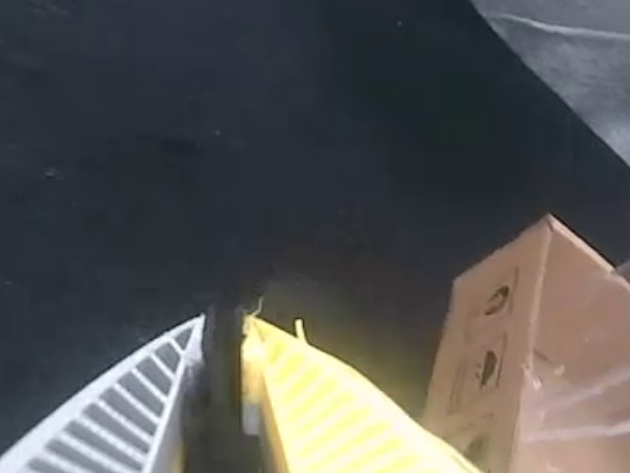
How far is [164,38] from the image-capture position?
27.3 centimetres

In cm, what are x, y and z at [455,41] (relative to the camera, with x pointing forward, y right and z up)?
(39.9, 7.5, 10.4)

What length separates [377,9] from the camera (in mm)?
370

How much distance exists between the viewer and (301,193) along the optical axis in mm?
274

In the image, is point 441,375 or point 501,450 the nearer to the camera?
point 501,450

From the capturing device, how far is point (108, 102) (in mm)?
243

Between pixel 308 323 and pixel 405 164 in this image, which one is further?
pixel 405 164

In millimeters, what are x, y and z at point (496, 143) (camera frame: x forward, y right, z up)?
(372, 90, 46)

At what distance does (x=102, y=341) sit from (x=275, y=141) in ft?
0.360

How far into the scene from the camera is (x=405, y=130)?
332 mm

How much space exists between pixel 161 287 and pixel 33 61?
0.084 meters

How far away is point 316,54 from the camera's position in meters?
0.321

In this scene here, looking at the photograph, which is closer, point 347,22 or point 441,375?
point 441,375

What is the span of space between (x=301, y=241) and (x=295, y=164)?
34 millimetres

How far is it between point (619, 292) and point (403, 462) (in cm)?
19.2

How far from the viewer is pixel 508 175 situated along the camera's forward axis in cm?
36.2

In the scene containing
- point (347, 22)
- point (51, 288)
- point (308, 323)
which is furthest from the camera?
point (347, 22)

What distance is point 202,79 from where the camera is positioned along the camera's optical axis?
273mm

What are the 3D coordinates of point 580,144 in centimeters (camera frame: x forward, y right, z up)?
(42.2, 14.9, 5.1)

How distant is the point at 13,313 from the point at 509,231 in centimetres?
22.3

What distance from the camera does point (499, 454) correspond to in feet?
0.663

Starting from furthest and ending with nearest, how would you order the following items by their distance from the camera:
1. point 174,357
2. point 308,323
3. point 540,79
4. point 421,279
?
point 540,79, point 421,279, point 308,323, point 174,357

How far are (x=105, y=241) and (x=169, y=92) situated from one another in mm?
69
